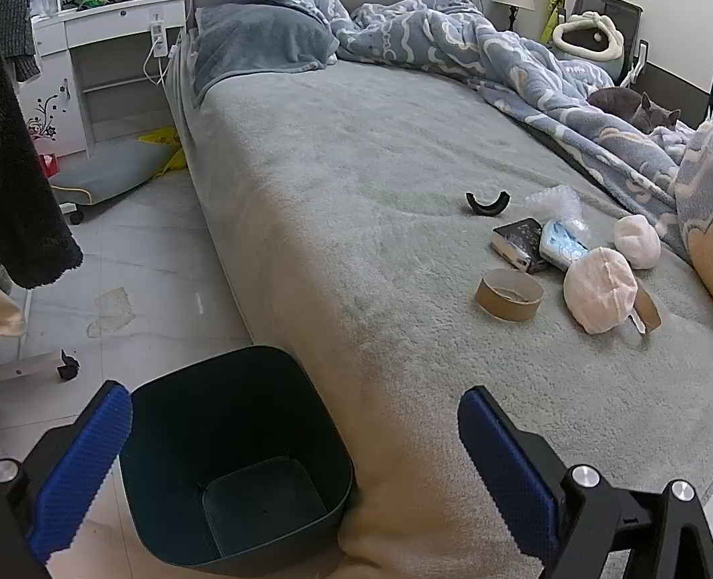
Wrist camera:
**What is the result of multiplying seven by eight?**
Fifty-six

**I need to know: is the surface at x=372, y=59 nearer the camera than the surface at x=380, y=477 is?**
no

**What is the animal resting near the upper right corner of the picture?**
A grey cat

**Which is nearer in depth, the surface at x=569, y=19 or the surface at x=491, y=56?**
Of the surface at x=569, y=19 and the surface at x=491, y=56, the one in front from the camera's view is the surface at x=491, y=56.

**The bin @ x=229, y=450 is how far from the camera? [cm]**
The photo places the bin @ x=229, y=450 at a depth of 57.1 centimeters.

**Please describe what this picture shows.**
The picture shows a bedroom in which a gripper is positioned near a dark open bin beside a bed, with several small items and rumpled patterned bedding lying on a grey cover.

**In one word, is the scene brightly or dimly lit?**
Brightly

